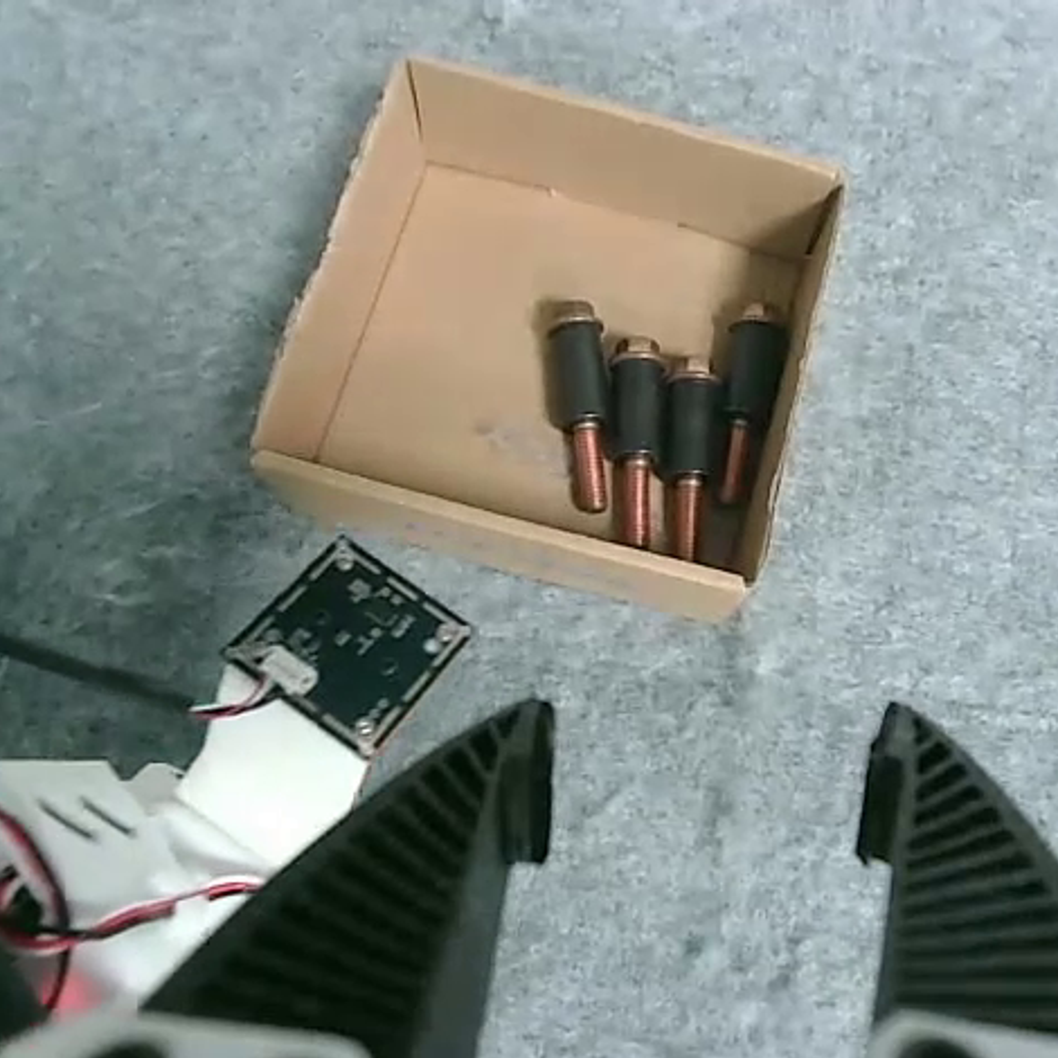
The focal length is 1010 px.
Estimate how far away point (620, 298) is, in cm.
37.6
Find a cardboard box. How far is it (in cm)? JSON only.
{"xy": [503, 196], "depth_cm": 38.5}
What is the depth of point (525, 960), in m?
0.311
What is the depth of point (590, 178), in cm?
37.2
